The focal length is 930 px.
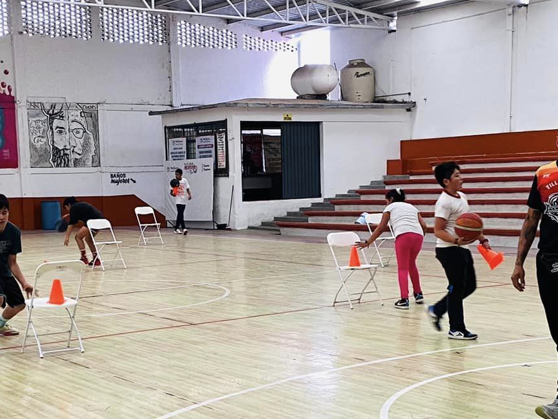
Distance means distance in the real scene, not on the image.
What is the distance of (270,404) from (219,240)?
15.5m

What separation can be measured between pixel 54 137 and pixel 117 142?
196 cm

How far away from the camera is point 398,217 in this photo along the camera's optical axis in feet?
34.0

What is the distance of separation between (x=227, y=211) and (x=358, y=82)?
569 centimetres

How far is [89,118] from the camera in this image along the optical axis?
26931 mm

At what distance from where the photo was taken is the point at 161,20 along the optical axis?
28268mm

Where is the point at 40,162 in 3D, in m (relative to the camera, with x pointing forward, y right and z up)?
(26.20, -6.74, 1.31)

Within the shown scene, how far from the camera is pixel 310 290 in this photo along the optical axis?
12638 mm

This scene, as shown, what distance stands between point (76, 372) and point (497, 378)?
3362 millimetres

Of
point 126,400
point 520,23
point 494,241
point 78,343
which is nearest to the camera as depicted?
point 126,400

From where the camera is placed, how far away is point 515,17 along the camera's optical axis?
24.1 m

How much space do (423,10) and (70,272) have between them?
14.8m

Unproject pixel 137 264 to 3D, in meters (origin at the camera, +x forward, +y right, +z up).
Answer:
(16.41, -2.53, -0.99)

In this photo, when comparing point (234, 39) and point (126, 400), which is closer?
point (126, 400)

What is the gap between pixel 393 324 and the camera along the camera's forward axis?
9649 millimetres

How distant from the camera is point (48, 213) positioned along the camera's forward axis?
85.5 feet

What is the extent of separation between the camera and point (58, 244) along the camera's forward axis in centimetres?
2114

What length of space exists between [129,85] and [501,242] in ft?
42.6

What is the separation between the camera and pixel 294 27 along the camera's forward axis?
29.6m

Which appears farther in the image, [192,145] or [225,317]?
[192,145]

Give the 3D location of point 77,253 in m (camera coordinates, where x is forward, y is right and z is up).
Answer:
(18.15, -3.98, -0.87)

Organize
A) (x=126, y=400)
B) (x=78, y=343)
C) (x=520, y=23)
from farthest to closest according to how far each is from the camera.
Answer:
(x=520, y=23) > (x=78, y=343) > (x=126, y=400)

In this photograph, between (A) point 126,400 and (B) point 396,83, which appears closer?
(A) point 126,400
